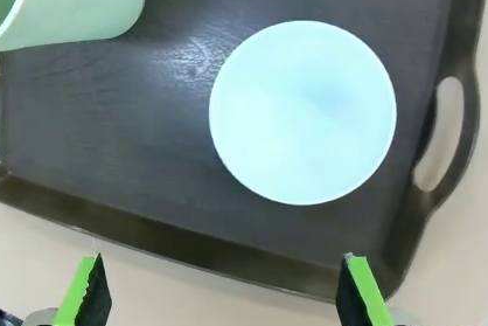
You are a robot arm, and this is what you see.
Operator: To grasp the blue bowl, what opening width is needed?
Robot: 11.4 cm
